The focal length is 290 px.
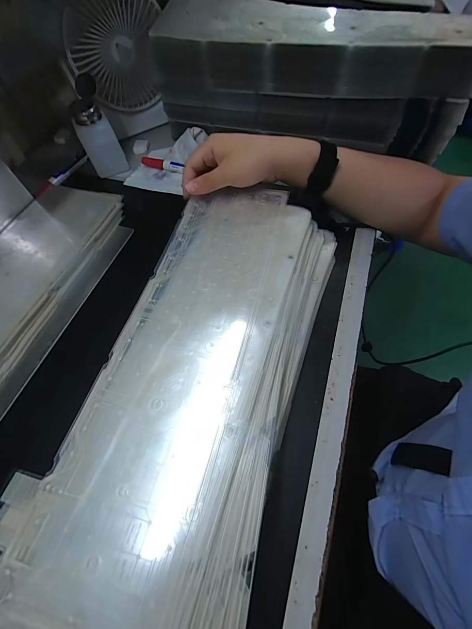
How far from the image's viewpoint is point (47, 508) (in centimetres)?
23.3

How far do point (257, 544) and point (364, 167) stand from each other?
397mm

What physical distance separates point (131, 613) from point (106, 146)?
0.547 metres

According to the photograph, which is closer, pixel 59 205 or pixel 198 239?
pixel 198 239

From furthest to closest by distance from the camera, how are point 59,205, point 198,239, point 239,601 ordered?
point 59,205 → point 198,239 → point 239,601

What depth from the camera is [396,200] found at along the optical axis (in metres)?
0.351

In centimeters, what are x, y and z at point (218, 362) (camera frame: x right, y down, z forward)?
(-1.5, 4.2, 27.1)

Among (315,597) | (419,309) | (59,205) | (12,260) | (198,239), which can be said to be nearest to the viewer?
(315,597)

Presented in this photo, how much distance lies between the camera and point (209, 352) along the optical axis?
0.907 ft

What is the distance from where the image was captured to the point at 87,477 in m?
0.238

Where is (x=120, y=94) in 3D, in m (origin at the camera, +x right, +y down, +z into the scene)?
(-0.205, -0.400, 0.502)

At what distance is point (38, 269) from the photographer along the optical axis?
1.255 feet

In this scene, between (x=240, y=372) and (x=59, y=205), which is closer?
(x=240, y=372)

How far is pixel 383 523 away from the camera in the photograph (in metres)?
0.367

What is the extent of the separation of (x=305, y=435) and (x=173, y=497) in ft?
0.420

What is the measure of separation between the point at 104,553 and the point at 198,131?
1.777 ft

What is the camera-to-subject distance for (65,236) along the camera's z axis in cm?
41.4

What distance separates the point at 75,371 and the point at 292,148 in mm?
443

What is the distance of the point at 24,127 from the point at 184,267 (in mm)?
505

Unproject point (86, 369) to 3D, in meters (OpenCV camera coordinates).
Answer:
(-0.231, 0.082, 0.470)

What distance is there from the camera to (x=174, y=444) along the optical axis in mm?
242

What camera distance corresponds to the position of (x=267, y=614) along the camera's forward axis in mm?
234

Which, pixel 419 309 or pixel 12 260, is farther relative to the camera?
pixel 419 309
